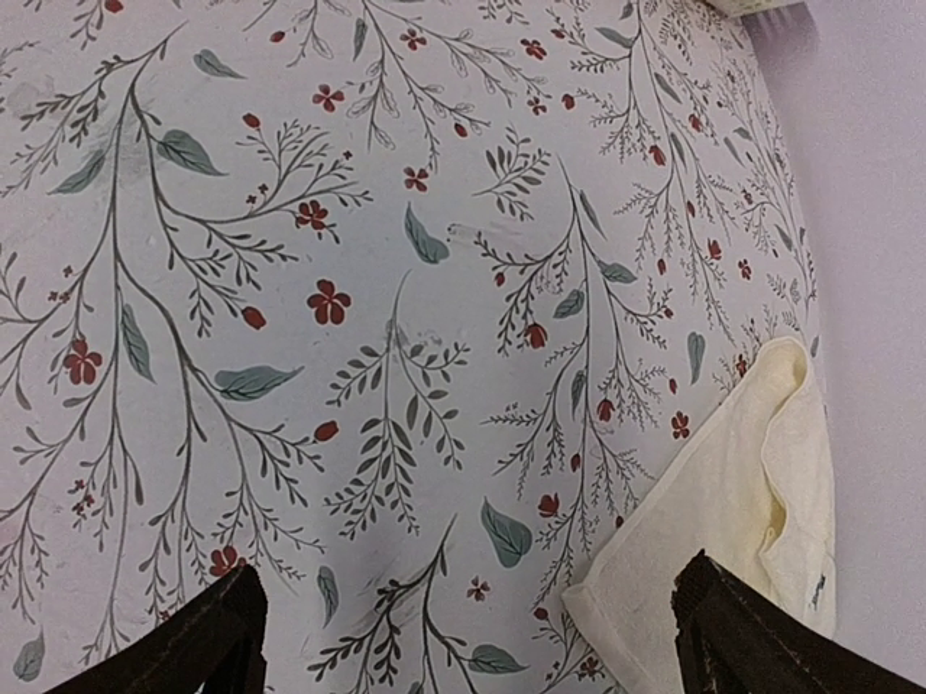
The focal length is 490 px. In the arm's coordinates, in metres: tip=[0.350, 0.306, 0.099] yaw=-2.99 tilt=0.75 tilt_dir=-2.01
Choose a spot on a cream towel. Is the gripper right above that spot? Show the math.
Cream towel: pixel (744, 495)
Going straight down, the gripper lands at: (358, 521)
Gap right in the image ≈ 0.247 m
Gap up in the image ≈ -0.020 m, after correcting for the viewing angle (in raw pixels, the point is above the landing spot)
Image right, in the arm's axes = (cos(yaw), sin(yaw)) = (cos(-2.99), sin(-2.99)) = (-0.989, -0.151)
Image up, in the arm's axes = (-sin(yaw), cos(yaw)) = (0.151, -0.989)
Move = gap right × image right + gap up × image up = 0.247 × (-0.989, -0.151) + (-0.020) × (0.151, -0.989) = (-0.247, -0.018) m
New position = tip + move = (0.350, 0.306) + (-0.247, -0.018) = (0.103, 0.288) m
Length of the move = √((-0.247)² + (-0.018)²) = 0.248 m
Lined up (within 0.02 m)? 0.248 ≥ 0.02, so no
